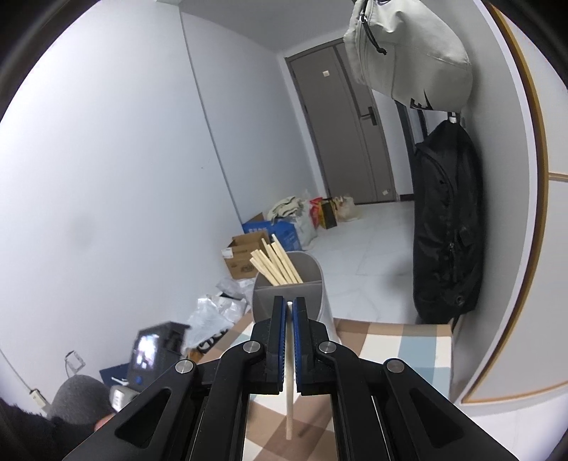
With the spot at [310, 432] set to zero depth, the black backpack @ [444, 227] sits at 10.7cm.
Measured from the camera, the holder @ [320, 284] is 28.0cm away.
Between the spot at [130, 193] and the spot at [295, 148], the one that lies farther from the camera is the spot at [295, 148].
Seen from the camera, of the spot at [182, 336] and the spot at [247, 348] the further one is the spot at [182, 336].
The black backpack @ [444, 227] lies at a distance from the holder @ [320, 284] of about 24.9cm.
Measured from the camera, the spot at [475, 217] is 28.3cm away.
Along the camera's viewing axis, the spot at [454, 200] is 28.5cm out.
